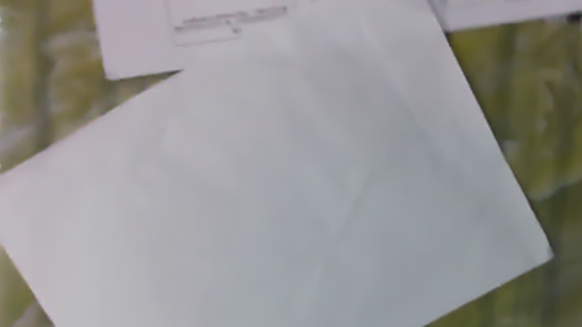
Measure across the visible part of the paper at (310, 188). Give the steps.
Real size ≈ 29.4 cm
Opposite edges: (57, 325), (475, 100)
Size in the image = sqrt((475 - 57)^2 + (325 - 100)^2) = 475 px
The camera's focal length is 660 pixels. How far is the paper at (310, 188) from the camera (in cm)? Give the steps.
Depth = focal length * real size / size in the image = 660 * 29.4 / 475 = 40.9 cm
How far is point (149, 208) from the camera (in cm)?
40.7
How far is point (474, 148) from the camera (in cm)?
40.7
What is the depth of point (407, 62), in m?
0.40
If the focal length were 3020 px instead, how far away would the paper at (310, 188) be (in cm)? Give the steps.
Depth = focal length * real size / size in the image = 3020 * 29.4 / 475 = 186.9 cm
